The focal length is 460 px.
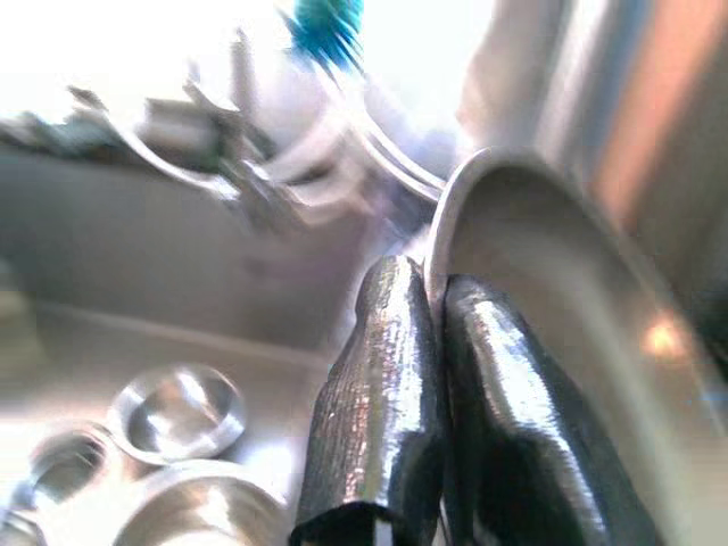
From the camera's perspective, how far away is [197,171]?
1.468ft

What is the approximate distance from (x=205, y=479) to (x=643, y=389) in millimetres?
355

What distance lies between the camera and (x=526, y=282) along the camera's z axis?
0.552 feet

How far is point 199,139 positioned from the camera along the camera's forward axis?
0.472m

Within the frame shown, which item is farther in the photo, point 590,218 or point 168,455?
point 168,455

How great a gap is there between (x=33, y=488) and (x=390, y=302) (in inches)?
19.68

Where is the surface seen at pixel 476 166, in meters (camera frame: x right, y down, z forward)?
(0.029, -0.027, 0.121)

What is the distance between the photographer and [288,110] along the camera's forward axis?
0.432m

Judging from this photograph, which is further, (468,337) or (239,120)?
(239,120)

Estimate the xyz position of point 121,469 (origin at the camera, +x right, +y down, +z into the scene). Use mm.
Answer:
(-231, 192, 433)

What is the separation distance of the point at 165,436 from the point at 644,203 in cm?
45.8

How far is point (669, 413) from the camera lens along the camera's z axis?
0.571ft

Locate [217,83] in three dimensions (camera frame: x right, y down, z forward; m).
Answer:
(-0.140, -0.175, 0.435)

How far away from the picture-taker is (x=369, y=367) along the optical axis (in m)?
0.062

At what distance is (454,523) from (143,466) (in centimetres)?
44.9

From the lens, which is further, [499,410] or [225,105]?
[225,105]

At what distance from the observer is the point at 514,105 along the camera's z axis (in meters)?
0.290

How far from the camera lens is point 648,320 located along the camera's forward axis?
7.09 inches

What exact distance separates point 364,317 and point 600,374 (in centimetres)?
14.7

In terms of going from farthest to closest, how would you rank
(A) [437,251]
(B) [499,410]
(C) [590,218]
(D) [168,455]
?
1. (D) [168,455]
2. (C) [590,218]
3. (A) [437,251]
4. (B) [499,410]

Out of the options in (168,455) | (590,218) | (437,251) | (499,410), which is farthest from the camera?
(168,455)

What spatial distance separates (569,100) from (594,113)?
0.013 meters

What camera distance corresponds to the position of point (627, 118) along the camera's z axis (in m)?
0.197
